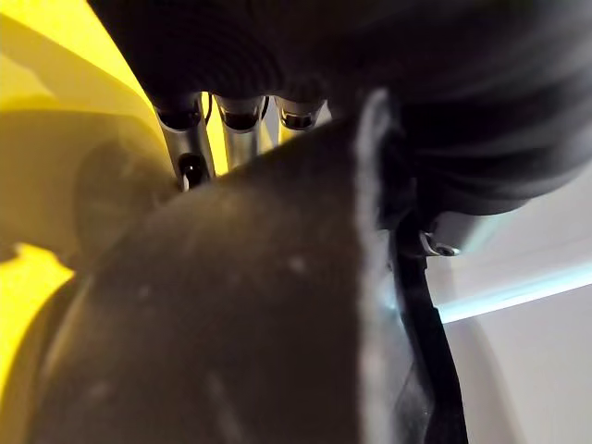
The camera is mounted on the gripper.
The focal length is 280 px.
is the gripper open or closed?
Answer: can't tell from this view
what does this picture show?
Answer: a blurry close-up of dark, smooth robot-like parts with shiny metal cylinders, with a bright yellow surface on the left and a pale surface with a light strip on the right.
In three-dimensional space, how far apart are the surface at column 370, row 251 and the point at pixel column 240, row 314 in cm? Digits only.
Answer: 3.3
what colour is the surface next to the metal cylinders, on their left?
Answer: yellow
